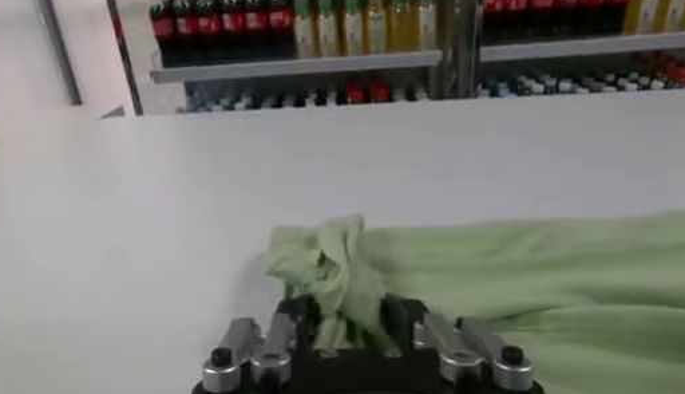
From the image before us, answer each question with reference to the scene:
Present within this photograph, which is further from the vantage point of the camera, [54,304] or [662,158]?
[662,158]

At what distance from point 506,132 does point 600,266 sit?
23.1 centimetres

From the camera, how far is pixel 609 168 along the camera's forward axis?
0.385 metres

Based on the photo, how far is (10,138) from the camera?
54.2 cm

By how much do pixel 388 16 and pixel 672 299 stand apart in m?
1.221

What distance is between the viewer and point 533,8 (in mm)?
1283

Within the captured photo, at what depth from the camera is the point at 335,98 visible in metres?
1.459

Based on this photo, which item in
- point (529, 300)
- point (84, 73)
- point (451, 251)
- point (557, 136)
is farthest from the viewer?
point (84, 73)

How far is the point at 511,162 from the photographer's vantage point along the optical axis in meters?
0.404

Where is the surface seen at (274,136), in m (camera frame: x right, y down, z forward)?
(-0.077, -0.069, 0.495)

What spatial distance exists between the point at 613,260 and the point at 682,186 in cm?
13.5

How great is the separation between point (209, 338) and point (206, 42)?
1260mm

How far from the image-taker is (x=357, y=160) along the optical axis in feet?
1.402

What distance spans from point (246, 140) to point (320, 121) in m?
0.094

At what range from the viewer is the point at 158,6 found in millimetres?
1275

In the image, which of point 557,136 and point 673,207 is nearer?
point 673,207

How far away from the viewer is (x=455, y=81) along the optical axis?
1267 mm

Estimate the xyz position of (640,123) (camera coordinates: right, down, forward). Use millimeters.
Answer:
(314, -77, 470)

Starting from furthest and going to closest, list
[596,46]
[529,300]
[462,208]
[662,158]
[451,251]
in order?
[596,46] → [662,158] → [462,208] → [451,251] → [529,300]

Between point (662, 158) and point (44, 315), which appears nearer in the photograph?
point (44, 315)

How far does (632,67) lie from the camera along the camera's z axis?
1.513 metres

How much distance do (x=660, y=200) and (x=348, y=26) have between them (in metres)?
1.109

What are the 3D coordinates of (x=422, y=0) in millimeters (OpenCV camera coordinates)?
(229, -565, 1274)
